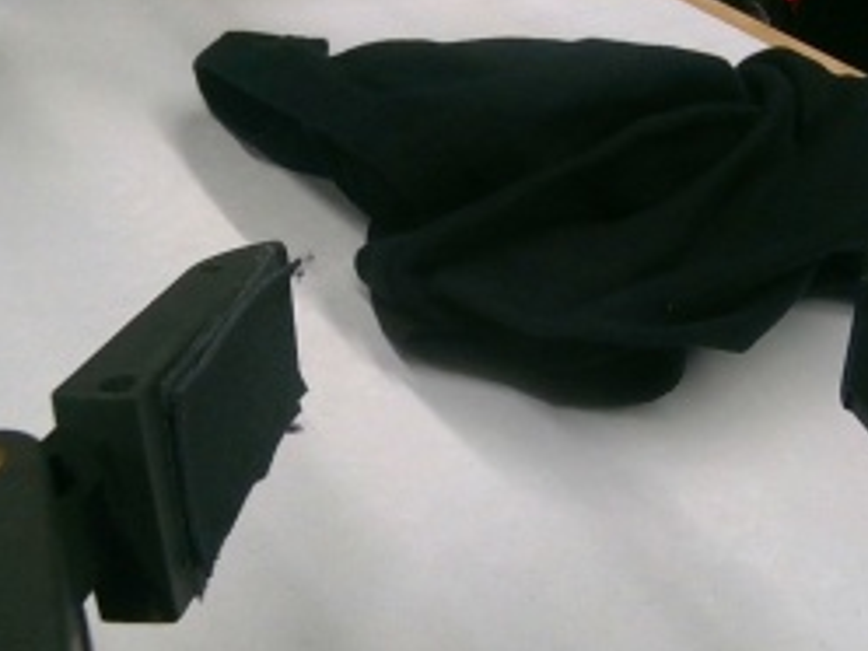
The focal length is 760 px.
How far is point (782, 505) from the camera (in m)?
0.19
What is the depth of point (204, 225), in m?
0.23
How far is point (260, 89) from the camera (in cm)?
23.5
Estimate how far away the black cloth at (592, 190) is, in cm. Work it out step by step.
Real size ≈ 11.1 cm
Edges: (587, 400), (596, 43)
Size in the image = √((596 - 587)² + (400 - 43)²) = 357 px
Depth = focal length · real size / size in the image = 760 · 11.1 / 357 = 23.6 cm
